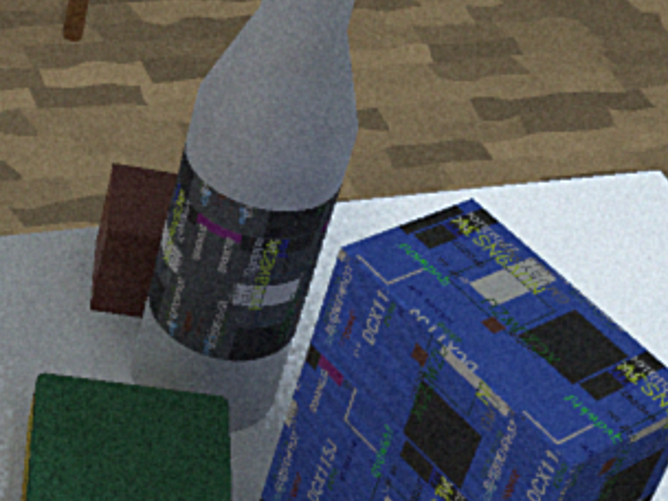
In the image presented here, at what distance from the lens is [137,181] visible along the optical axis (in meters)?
0.779

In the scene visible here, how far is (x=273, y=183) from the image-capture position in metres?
0.662

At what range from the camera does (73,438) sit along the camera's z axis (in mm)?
685

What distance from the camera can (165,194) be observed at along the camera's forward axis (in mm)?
777

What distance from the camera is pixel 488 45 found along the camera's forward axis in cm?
278.2

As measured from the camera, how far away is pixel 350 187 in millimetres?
2428

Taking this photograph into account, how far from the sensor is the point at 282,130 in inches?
25.66

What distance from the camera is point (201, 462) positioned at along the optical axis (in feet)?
2.269
